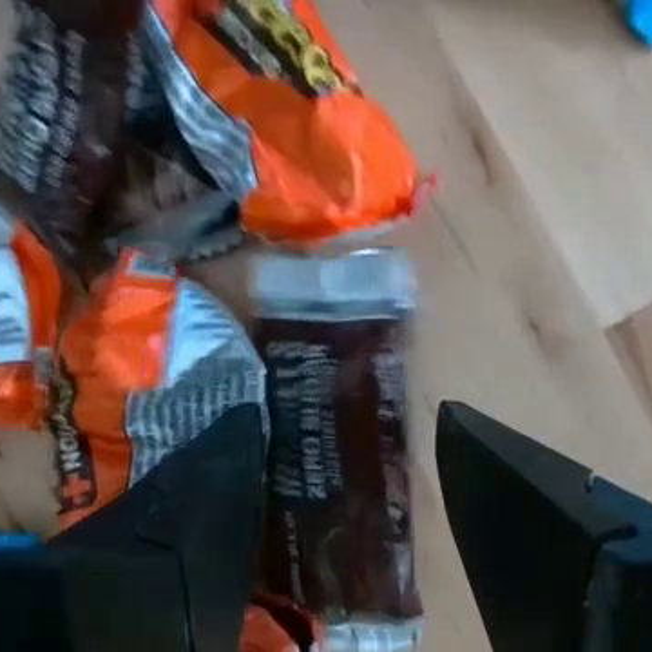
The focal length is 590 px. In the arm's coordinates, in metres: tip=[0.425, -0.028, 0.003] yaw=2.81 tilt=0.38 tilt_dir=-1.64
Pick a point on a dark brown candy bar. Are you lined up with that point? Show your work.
Dark brown candy bar: pixel (334, 301)
Where the gripper would land: (358, 425)
Error right in the picture ≈ -0.005 m
Error up in the picture ≈ 0.023 m
Picture right, in the arm's axes = (cos(yaw), sin(yaw)) = (cos(2.81), sin(2.81)) = (-0.946, 0.326)
Picture up, in the arm's axes = (-sin(yaw), cos(yaw)) = (-0.326, -0.946)
Move = error right · picture right + error up · picture up = -0.005 · (-0.946, 0.326) + 0.023 · (-0.326, -0.946) = (-0.003, -0.023) m
New position = tip + move = (0.425, -0.028) + (-0.003, -0.023) = (0.422, -0.051) m
Length of the move = √((-0.003)² + (-0.023)²) = 0.023 m
Lined up (within 0.02 m)? 0.023 ≥ 0.02, so no
